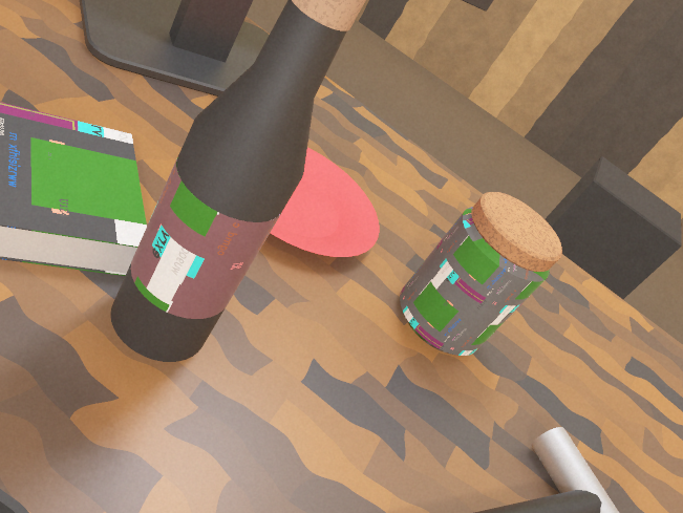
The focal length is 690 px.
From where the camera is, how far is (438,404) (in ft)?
1.62

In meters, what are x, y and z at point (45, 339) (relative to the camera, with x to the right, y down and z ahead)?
(-0.161, 0.045, 0.369)

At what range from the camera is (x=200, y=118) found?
32.9 cm

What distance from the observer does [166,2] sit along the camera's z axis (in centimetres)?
72.4

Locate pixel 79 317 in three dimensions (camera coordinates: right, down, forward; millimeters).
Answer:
(-151, 35, 391)

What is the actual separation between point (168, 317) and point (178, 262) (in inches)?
1.54

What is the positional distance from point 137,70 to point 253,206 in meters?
0.34

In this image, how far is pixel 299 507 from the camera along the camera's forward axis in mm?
373

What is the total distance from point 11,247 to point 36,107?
162 mm

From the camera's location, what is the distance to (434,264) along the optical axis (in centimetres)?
52.1

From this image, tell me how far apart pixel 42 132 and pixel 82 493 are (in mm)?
244

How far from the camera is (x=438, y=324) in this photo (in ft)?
1.71

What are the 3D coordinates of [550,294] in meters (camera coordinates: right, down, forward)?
(0.212, 0.039, 0.705)

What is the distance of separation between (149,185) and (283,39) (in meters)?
0.24

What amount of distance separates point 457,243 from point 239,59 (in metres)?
0.34

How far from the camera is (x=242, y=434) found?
0.39 m

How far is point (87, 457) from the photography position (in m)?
0.33

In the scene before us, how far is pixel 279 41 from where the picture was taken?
29.9cm
